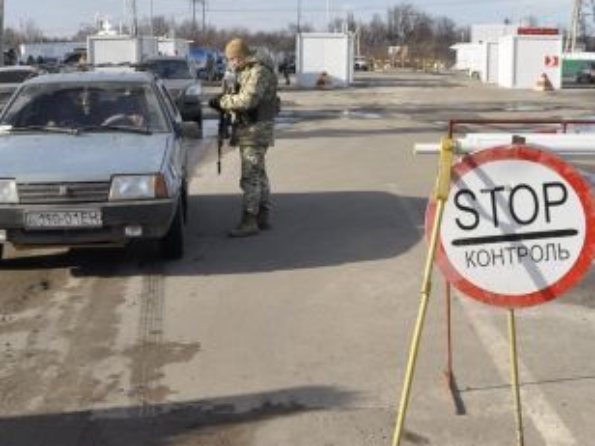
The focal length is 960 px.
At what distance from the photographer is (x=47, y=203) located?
7.15 metres

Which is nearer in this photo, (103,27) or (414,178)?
(414,178)

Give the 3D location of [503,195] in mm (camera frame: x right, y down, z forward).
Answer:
(880, -116, 4053)

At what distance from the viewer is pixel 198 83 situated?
2473 centimetres

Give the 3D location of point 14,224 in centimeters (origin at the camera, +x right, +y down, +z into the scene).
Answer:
(-210, 1, 719)

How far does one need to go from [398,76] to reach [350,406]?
236 feet

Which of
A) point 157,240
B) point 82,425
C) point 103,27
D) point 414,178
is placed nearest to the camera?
point 82,425

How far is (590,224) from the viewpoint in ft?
13.3

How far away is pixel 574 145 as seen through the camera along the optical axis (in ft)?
13.5

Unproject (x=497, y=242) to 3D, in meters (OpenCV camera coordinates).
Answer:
(0.86, 0.08, 4.07)

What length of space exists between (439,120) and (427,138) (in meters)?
6.14

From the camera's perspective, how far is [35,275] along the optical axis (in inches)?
302

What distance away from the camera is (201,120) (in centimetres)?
2341

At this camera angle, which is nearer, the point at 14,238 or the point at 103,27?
the point at 14,238

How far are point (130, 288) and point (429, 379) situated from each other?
289 cm

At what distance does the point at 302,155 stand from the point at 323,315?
1010cm

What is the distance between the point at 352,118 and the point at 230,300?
1960 centimetres

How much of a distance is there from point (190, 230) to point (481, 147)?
5713 mm

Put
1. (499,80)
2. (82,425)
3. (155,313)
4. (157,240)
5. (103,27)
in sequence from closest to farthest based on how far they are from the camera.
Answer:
(82,425) → (155,313) → (157,240) → (499,80) → (103,27)

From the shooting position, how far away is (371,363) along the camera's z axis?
5498 millimetres

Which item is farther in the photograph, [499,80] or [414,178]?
[499,80]

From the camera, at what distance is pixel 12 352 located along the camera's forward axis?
5786mm

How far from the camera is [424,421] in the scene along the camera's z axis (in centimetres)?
462
